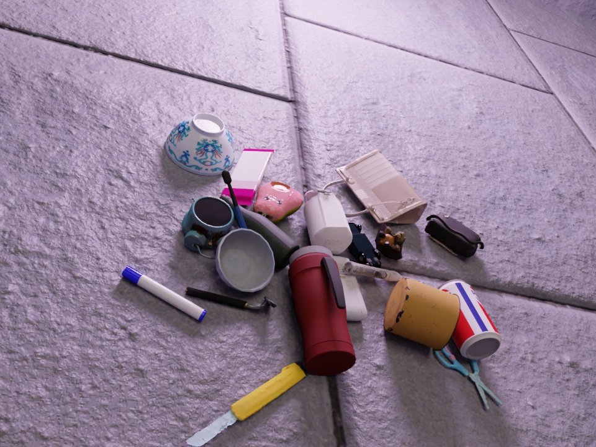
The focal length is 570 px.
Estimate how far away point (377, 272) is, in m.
1.028
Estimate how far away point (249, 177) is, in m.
1.117
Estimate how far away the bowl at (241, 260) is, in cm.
93.9
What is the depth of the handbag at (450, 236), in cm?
118.8
